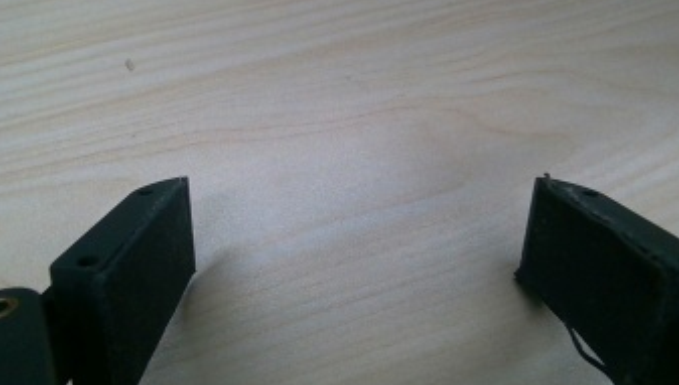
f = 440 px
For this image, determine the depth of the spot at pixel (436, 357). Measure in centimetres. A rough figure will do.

Roughly 10 cm

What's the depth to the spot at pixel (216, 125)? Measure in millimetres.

Roughly 125 mm

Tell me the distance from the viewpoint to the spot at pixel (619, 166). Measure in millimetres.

Roughly 119 mm

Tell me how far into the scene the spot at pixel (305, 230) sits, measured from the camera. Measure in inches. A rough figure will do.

Roughly 4 in

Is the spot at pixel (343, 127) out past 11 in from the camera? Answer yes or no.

No

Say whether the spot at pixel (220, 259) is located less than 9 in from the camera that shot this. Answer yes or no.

Yes

